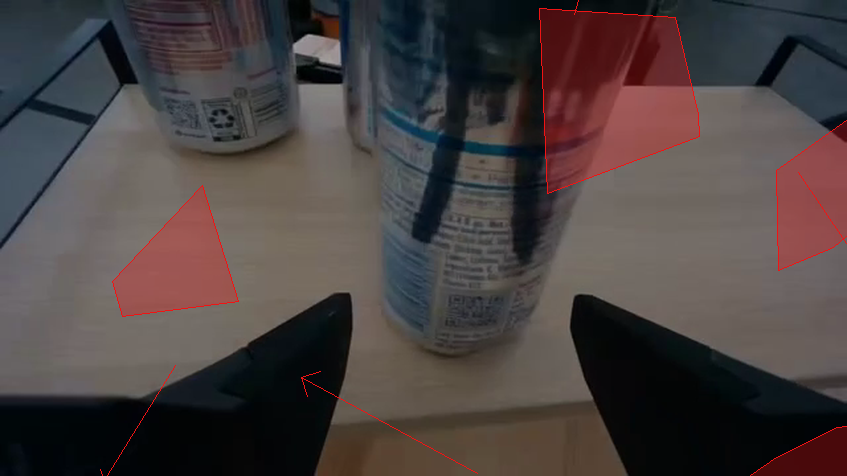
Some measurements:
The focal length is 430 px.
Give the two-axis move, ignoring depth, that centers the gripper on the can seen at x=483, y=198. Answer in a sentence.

0.1cm to the right and 3.5cm up should do it.

